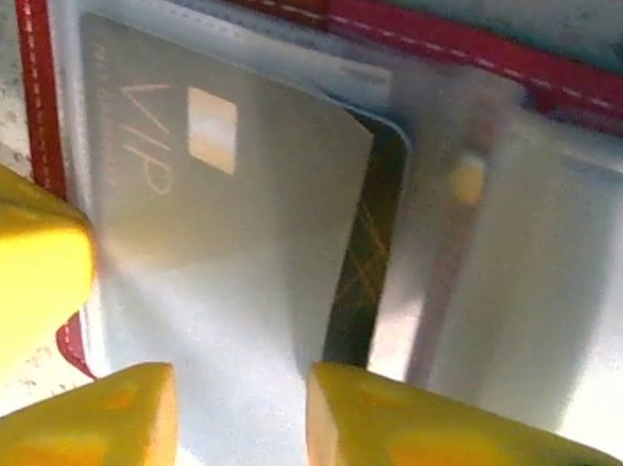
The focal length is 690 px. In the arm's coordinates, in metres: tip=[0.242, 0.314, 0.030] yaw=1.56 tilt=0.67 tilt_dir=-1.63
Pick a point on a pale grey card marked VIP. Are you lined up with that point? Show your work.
Pale grey card marked VIP: at (210, 223)
Spot straight below the gripper: (286, 353)
Gap right in the picture ≈ -0.013 m
Gap up in the picture ≈ 0.017 m
Picture right, in the arm's axes = (cos(yaw), sin(yaw)) = (cos(1.56), sin(1.56)) = (0.011, 1.000)
Picture up, in the arm's axes = (-sin(yaw), cos(yaw)) = (-1.000, 0.011)
Move = gap right * picture right + gap up * picture up = -0.013 * (0.011, 1.000) + 0.017 * (-1.000, 0.011) = (-0.017, -0.013) m
Target = tip + move = (0.242, 0.314) + (-0.017, -0.013) = (0.225, 0.301) m
Distance to move = sqrt((-0.017)^2 + (-0.013)^2) = 0.021 m
Lined up (within 0.02 m)? 0.021 >= 0.02, so no
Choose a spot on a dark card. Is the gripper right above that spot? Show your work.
Dark card: at (369, 240)
Spot straight below the gripper: (286, 353)
Gap right in the picture ≈ 0.012 m
Gap up in the picture ≈ 0.024 m
Picture right, in the arm's axes = (cos(yaw), sin(yaw)) = (cos(1.56), sin(1.56)) = (0.011, 1.000)
Picture up, in the arm's axes = (-sin(yaw), cos(yaw)) = (-1.000, 0.011)
Move = gap right * picture right + gap up * picture up = 0.012 * (0.011, 1.000) + 0.024 * (-1.000, 0.011) = (-0.024, 0.012) m
Target = tip + move = (0.242, 0.314) + (-0.024, 0.012) = (0.218, 0.326) m
Distance to move = sqrt((-0.024)^2 + 0.012^2) = 0.027 m
Lined up (within 0.02 m)? 0.027 >= 0.02, so no
